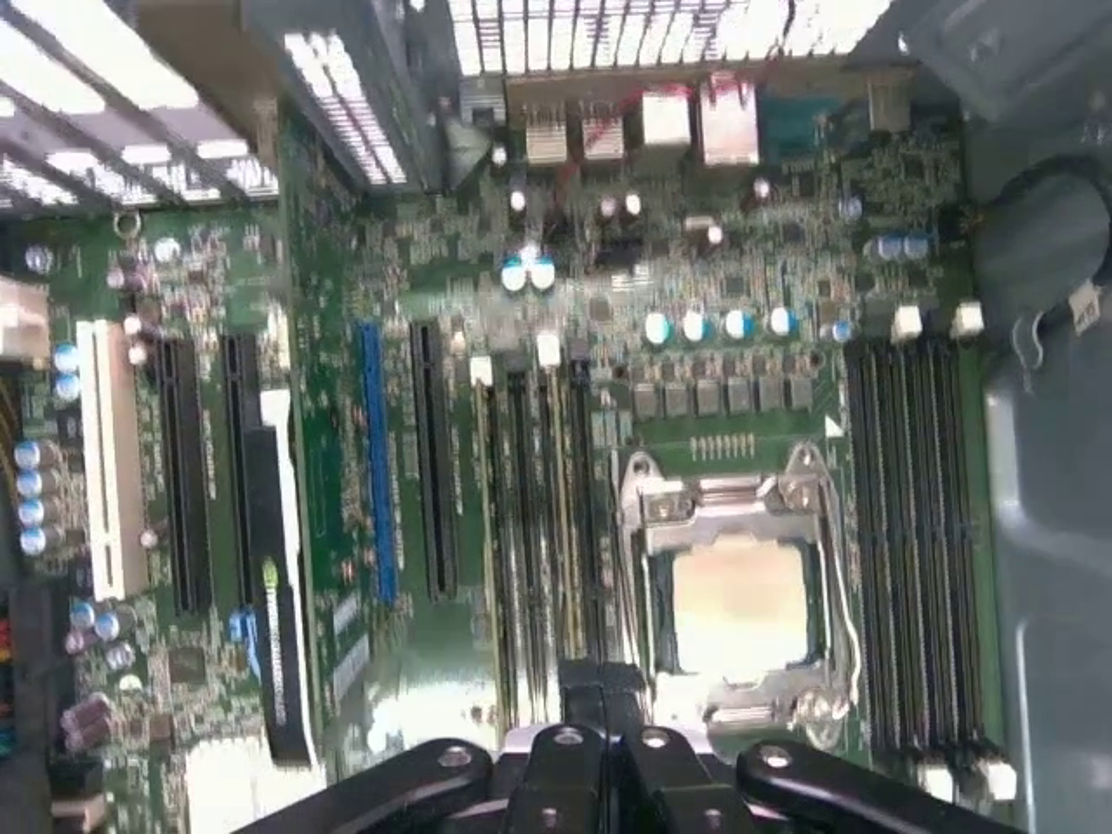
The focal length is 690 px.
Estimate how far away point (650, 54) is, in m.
0.19
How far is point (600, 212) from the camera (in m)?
0.22
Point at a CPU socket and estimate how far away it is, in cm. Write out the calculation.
Position in the image: (732, 577)
Opposite edges: (731, 476), (742, 729)
Size in pixels = √((742 − 731)² + (729 − 476)²) = 253 px
Physical size ≈ 8.4 cm
Depth = focal length × physical size / size in pixels = 690 × 8.4 / 253 = 22.9 cm
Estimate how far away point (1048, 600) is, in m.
0.21
